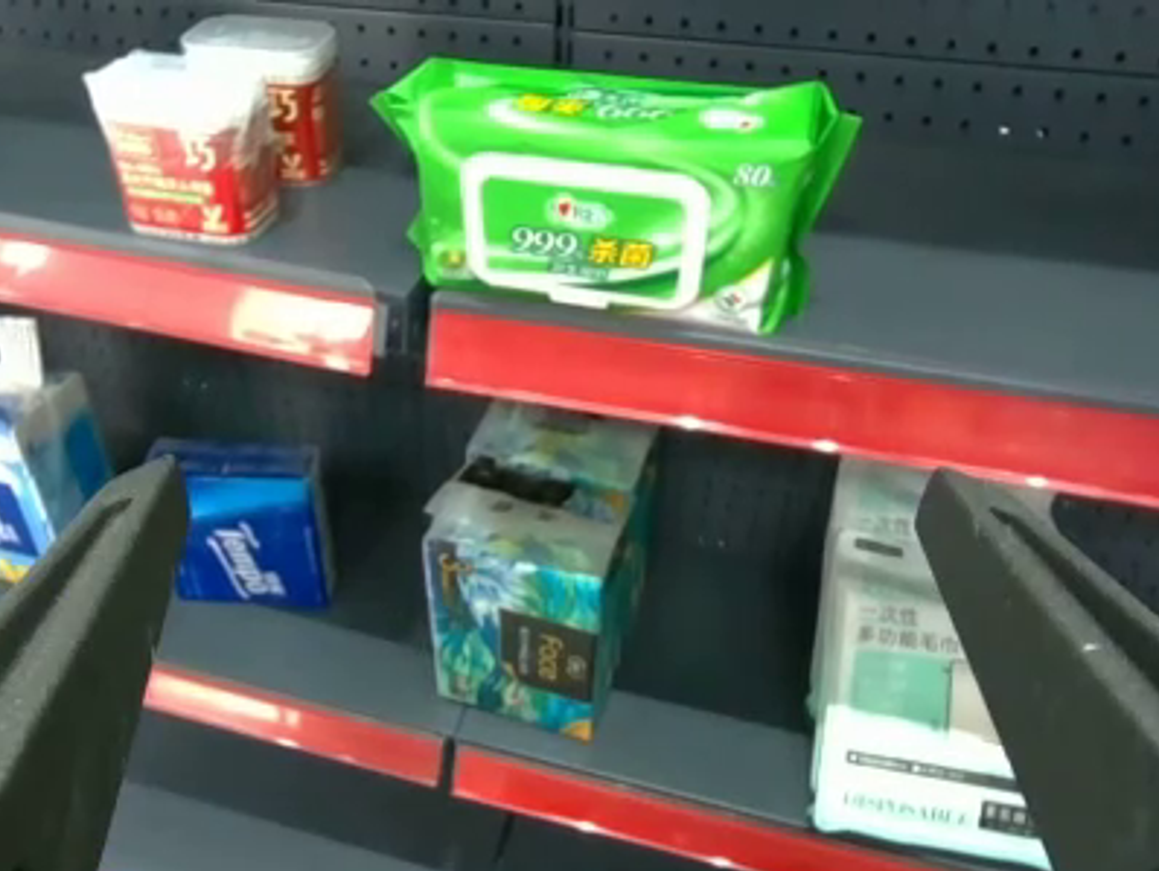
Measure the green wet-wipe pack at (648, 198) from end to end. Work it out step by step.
Actual size ≈ 18.1 cm
Opposite edges: (420, 182), (818, 210)
Apparent size = √((818 − 420)² + (210 − 182)²) = 399 px
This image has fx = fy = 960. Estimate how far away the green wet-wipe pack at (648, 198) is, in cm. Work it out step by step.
Distance from the camera = focal length × actual size ÷ apparent size = 960 × 18.1 ÷ 399 = 43.5 cm
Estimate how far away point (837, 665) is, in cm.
70.8
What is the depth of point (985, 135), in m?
0.621
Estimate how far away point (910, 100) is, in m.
0.622
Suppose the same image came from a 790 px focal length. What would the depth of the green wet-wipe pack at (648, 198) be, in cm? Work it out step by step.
Distance from the camera = focal length × actual size ÷ apparent size = 790 × 18.1 ÷ 399 = 35.8 cm
